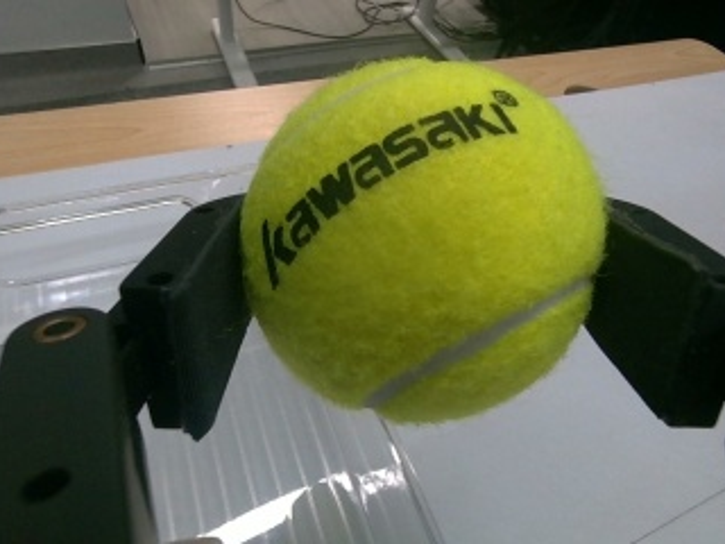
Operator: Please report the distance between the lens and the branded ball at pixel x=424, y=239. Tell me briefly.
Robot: The depth is 6.0 centimetres.
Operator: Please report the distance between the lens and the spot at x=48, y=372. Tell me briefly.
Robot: The depth is 6.5 centimetres.
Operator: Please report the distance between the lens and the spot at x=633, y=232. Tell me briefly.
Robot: The depth is 8.5 centimetres.
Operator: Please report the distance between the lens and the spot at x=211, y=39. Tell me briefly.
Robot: The depth is 174.8 centimetres.
